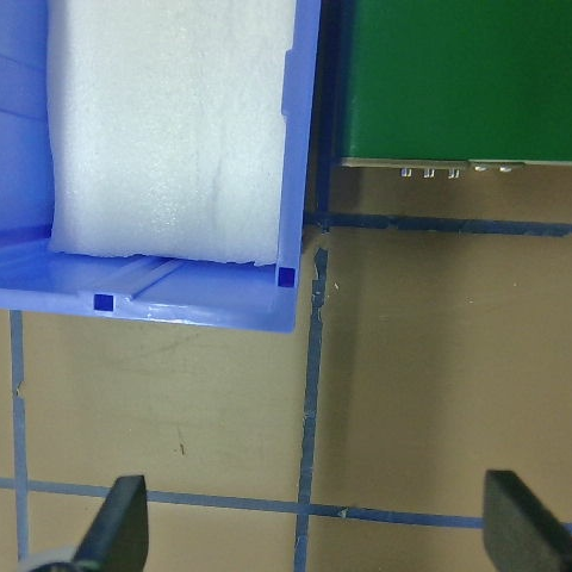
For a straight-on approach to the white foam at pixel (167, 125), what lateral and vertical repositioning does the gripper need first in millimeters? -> Left by 83 mm, then up by 147 mm
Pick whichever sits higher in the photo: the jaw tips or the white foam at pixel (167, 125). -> The white foam at pixel (167, 125)
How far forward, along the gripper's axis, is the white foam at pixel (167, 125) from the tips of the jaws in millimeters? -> 243 mm
